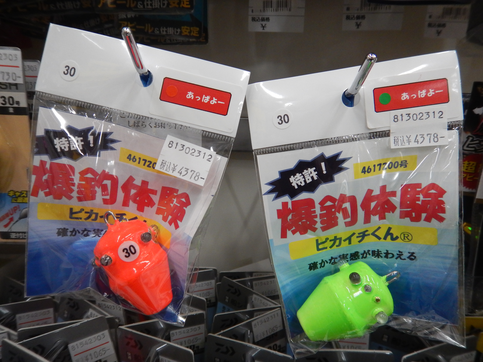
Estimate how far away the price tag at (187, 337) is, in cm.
22.5
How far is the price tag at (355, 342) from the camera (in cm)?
24.5
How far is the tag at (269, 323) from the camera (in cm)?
22.9
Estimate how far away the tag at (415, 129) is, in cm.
14.3
